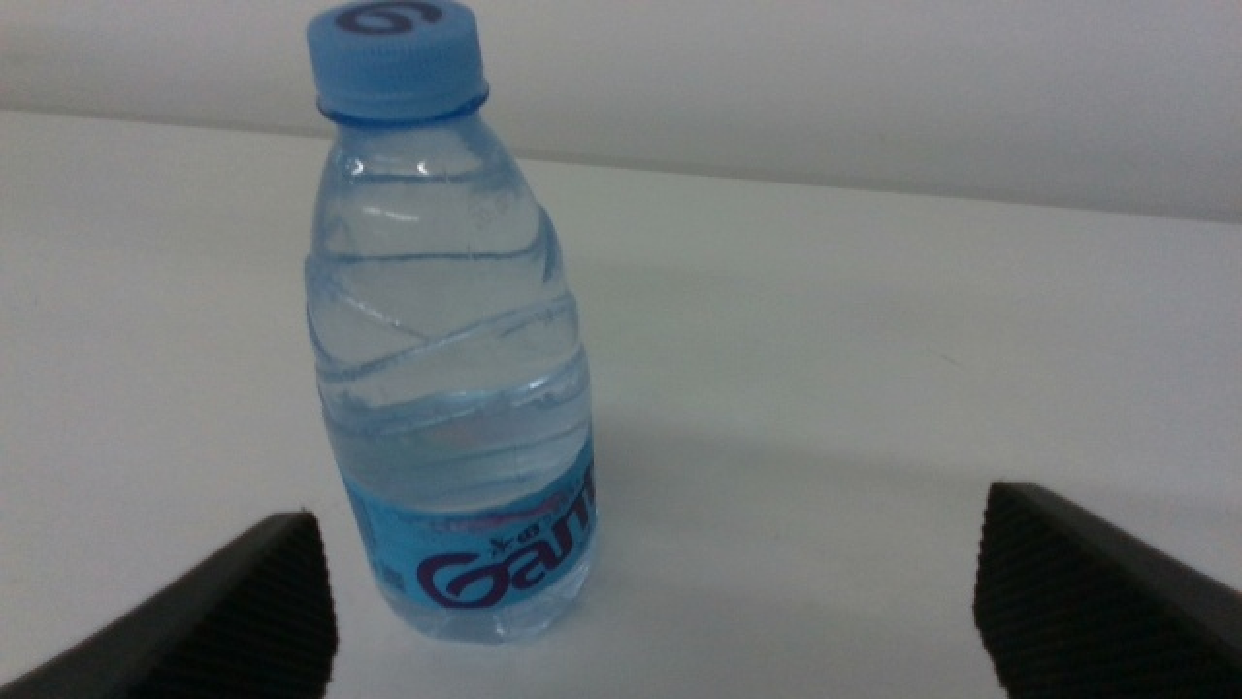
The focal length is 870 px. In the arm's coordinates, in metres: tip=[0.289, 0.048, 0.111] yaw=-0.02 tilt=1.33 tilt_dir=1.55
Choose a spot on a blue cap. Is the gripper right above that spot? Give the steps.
Blue cap: at (394, 49)
Where the gripper would land: below the picture
Error right in the picture ≈ -0.047 m
Error up in the picture ≈ 0.076 m
Picture right, in the arm's axes = (cos(yaw), sin(yaw)) = (cos(-0.02), sin(-0.02)) = (1.000, -0.020)
Picture up, in the arm's axes = (-sin(yaw), cos(yaw)) = (0.020, 1.000)
Move = error right * picture right + error up * picture up = -0.047 * (1.000, -0.020) + 0.076 * (0.020, 1.000) = (-0.045, 0.077) m
Target = tip + move = (0.289, 0.048) + (-0.045, 0.077) = (0.244, 0.125) m
Distance to move = sqrt((-0.045)^2 + 0.077^2) = 0.089 m
Lined up (within 0.02 m)? 0.089 >= 0.02, so no
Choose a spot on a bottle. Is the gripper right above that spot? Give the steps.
Bottle: at (441, 309)
Where the gripper would land: below the picture
Error right in the picture ≈ -0.042 m
Error up in the picture ≈ 0.074 m
Picture right, in the arm's axes = (cos(yaw), sin(yaw)) = (cos(-0.02), sin(-0.02)) = (1.000, -0.020)
Picture up, in the arm's axes = (-sin(yaw), cos(yaw)) = (0.020, 1.000)
Move = error right * picture right + error up * picture up = -0.042 * (1.000, -0.020) + 0.074 * (0.020, 1.000) = (-0.041, 0.075) m
Target = tip + move = (0.289, 0.048) + (-0.041, 0.075) = (0.248, 0.123) m
Distance to move = sqrt((-0.041)^2 + 0.075^2) = 0.085 m
Lined up (within 0.02 m)? 0.085 >= 0.02, so no
